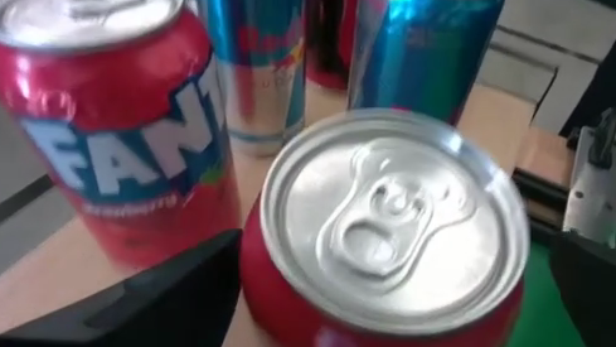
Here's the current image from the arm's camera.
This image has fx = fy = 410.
With depth held fixed, what translation aligns the gripper with the red can at column 100, row 135?
Answer: Lining up the fingers on the red can at column 100, row 135 means moving them 86mm to the left and 26mm up.
What forward advance puts the fingertips level with the red can at column 100, row 135?
Answer: Moving straight along its axis, the tool tip reaches the level of the red can at column 100, row 135 after 18mm.
